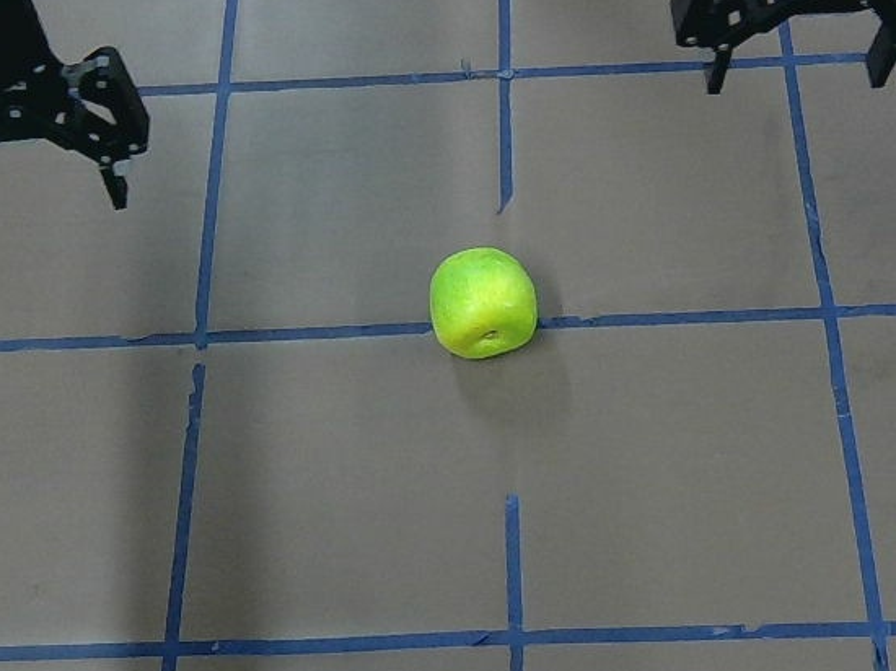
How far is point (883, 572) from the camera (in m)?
0.794
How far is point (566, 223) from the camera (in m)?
0.914
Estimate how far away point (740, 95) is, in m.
0.957
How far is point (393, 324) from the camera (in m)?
0.890
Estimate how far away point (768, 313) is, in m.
0.875
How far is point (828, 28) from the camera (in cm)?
98.2
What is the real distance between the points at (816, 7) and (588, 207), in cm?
36.2
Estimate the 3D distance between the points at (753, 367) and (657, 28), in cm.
32.5
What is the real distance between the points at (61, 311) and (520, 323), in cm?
37.4
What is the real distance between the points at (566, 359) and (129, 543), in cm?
35.0
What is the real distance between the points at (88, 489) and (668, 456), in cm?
43.1
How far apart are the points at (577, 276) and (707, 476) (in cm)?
18.8
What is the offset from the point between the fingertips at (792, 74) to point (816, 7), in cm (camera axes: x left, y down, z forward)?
0.6, -1.8, -6.8
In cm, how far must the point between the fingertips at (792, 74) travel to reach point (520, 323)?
27.4
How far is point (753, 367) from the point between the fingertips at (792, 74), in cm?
27.9
